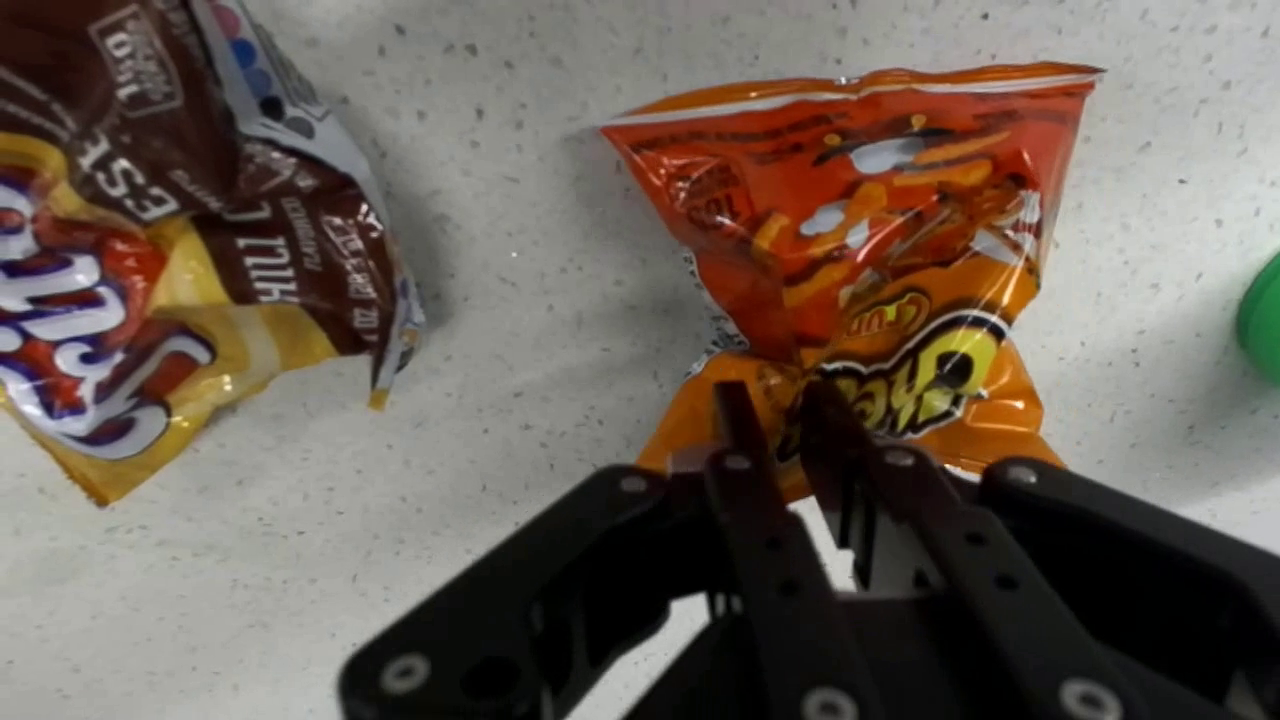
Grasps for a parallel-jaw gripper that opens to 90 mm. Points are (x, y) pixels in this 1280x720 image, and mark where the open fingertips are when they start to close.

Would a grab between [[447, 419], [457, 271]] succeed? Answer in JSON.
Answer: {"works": false, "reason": "misses"}

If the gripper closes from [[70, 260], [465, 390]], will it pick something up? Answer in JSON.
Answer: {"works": true}

